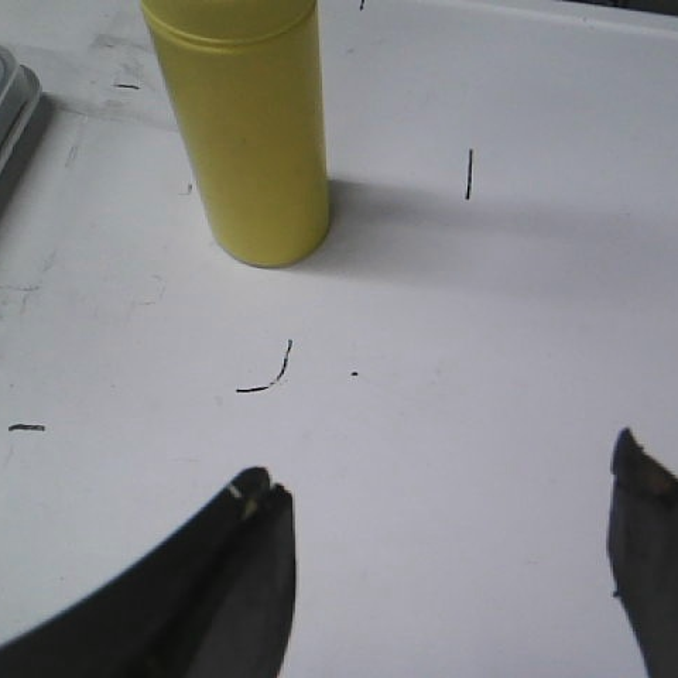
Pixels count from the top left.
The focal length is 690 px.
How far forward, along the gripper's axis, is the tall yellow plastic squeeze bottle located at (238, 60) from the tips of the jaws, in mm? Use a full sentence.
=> In the gripper's forward direction, the gap from the tips to the tall yellow plastic squeeze bottle measures 168mm.
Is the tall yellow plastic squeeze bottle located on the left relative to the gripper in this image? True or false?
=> true
